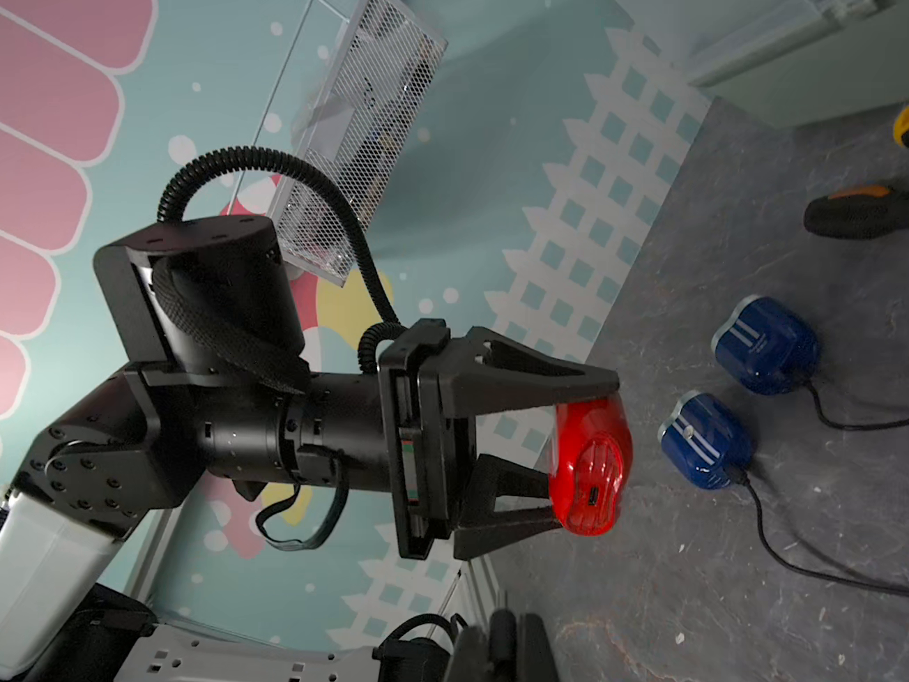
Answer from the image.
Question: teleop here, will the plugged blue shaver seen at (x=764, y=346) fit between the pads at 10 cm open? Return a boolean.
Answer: true

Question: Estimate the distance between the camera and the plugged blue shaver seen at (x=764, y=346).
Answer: 32.0 cm

